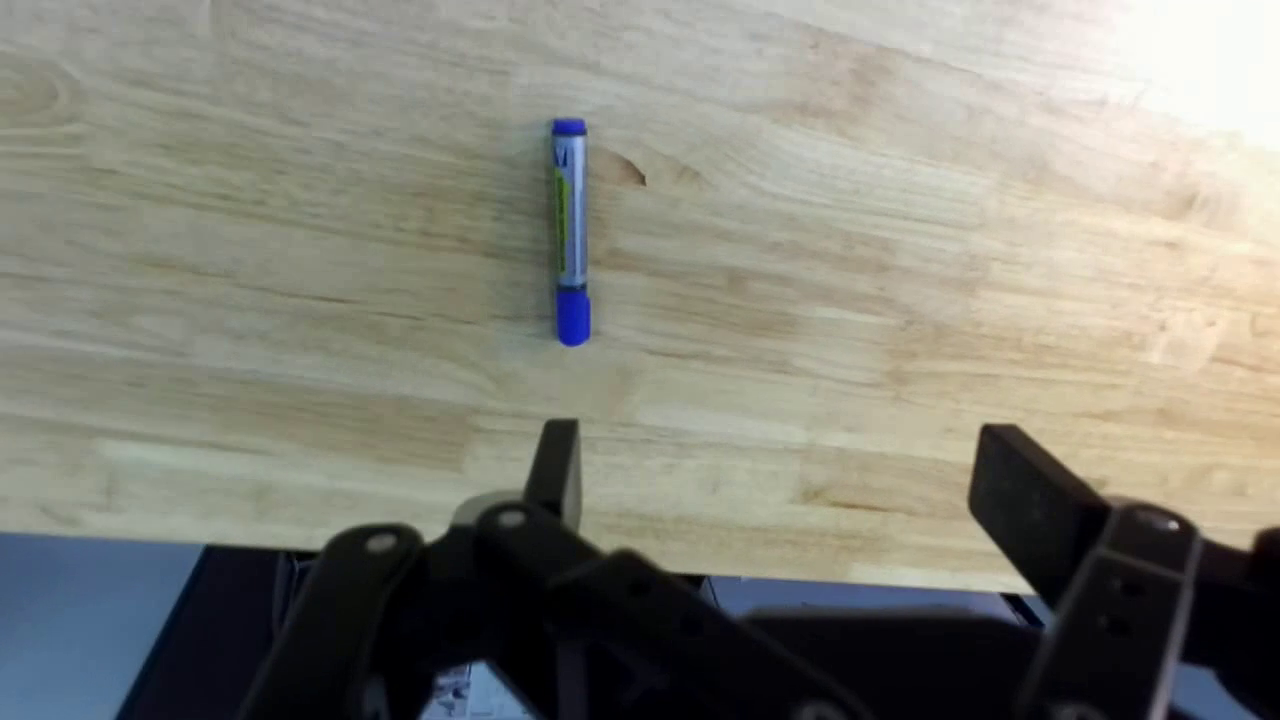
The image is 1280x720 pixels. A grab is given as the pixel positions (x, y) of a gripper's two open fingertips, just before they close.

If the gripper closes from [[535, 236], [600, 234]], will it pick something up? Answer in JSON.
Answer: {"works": true}

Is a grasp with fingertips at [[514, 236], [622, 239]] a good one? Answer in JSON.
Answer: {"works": true}

